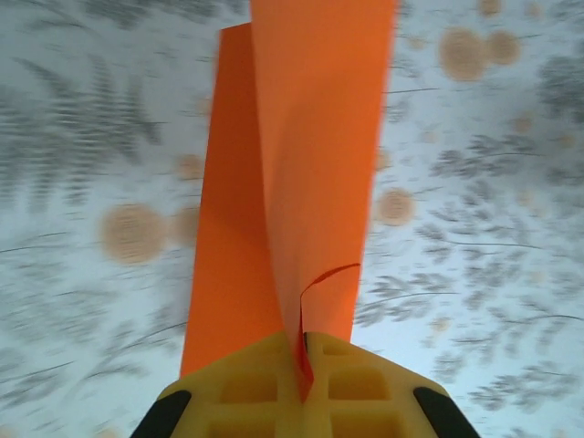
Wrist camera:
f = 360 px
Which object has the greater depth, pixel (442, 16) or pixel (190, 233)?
pixel (442, 16)
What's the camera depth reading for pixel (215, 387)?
around 6.5 cm
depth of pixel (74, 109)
around 22.8 cm
